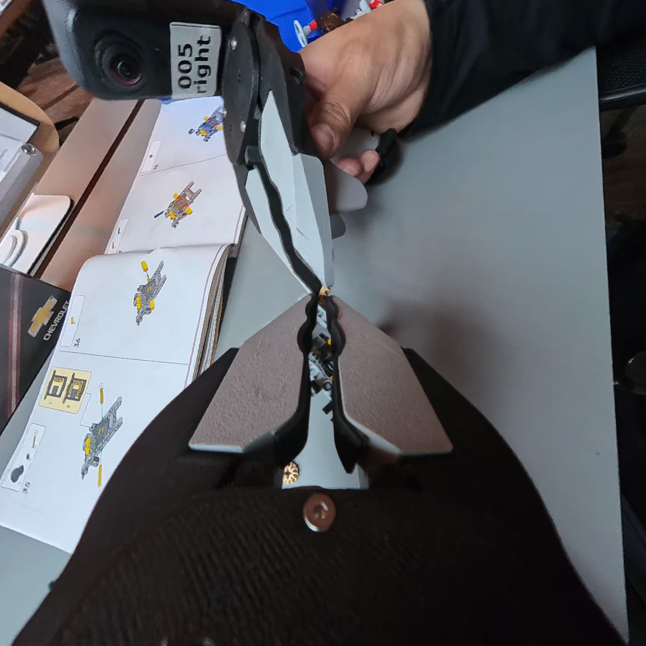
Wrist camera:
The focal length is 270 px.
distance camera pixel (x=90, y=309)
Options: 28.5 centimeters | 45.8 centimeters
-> 28.5 centimeters
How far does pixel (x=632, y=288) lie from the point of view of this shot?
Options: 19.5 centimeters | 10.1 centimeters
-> 19.5 centimeters
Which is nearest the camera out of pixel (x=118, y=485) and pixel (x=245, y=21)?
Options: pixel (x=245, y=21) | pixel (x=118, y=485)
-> pixel (x=118, y=485)
